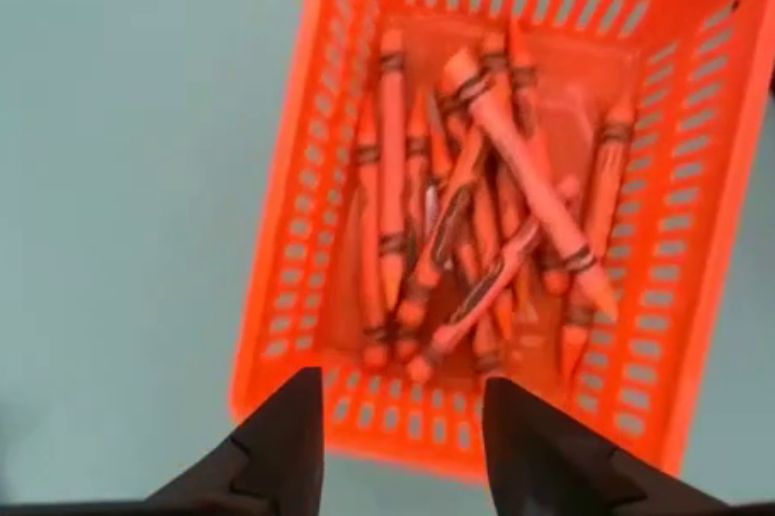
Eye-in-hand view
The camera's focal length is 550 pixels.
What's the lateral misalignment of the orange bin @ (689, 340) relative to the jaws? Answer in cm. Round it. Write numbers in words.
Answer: Right: seven centimetres.
